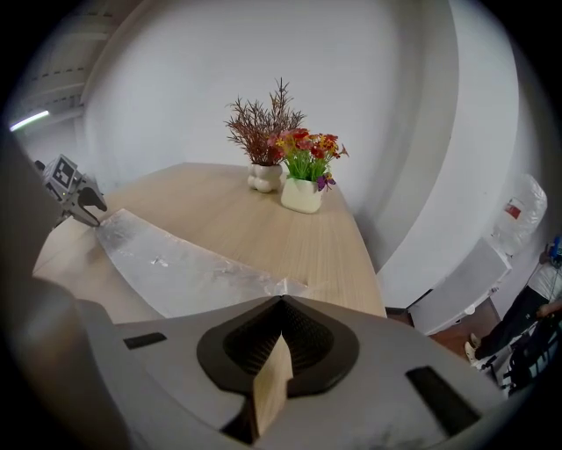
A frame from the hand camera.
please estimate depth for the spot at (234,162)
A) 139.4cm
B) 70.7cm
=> B
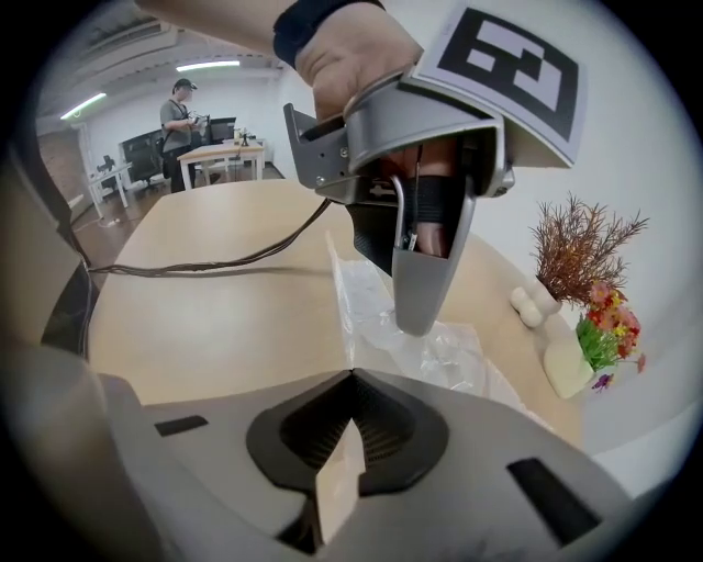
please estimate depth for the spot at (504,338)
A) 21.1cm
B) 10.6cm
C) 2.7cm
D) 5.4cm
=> A
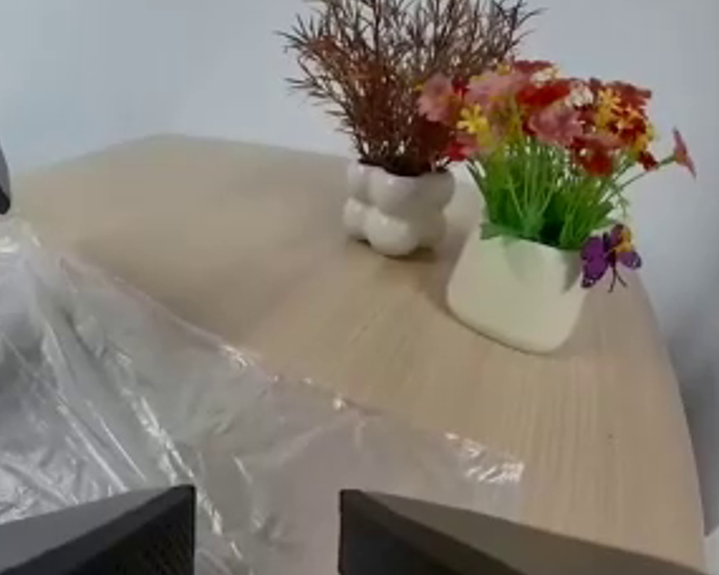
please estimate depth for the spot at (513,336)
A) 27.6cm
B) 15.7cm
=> A
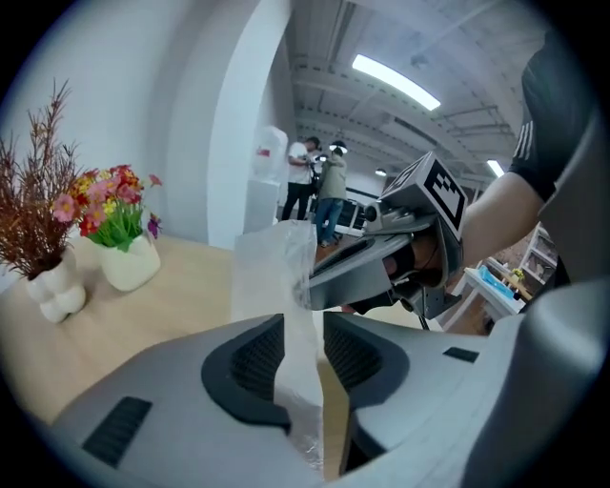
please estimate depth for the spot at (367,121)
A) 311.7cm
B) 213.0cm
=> A
